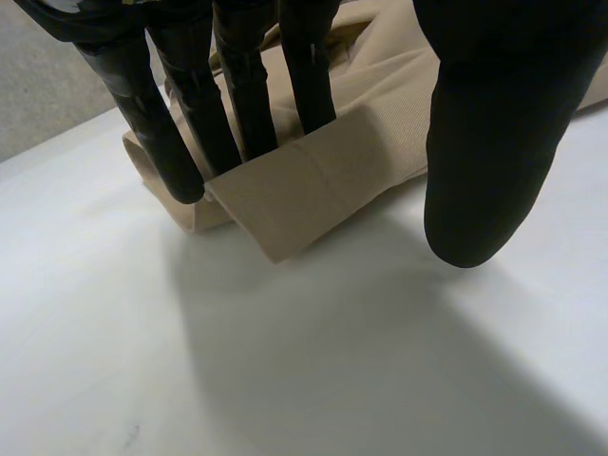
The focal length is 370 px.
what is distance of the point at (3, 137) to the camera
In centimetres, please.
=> 53.0 cm
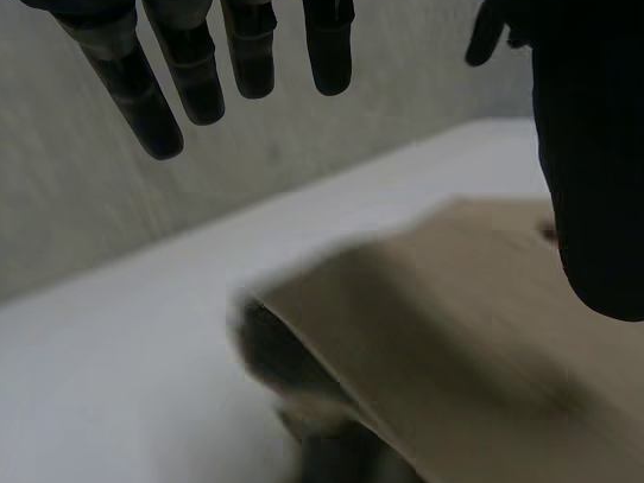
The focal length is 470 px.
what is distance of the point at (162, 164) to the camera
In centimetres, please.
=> 68.2 cm
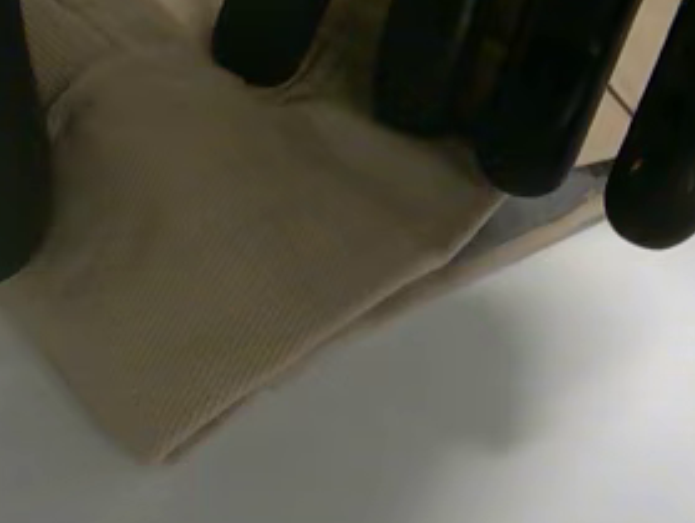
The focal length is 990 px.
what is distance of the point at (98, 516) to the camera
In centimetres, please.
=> 20.7 cm
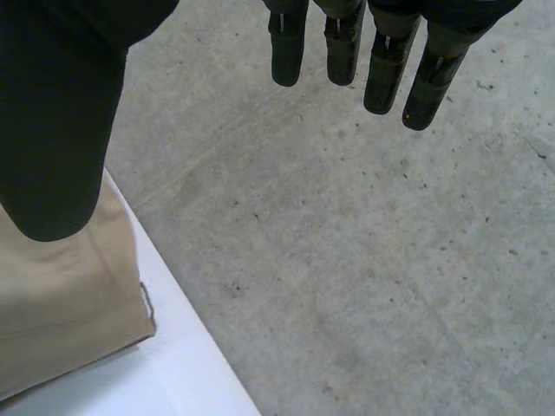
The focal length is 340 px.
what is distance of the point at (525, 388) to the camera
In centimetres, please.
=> 47.5 cm
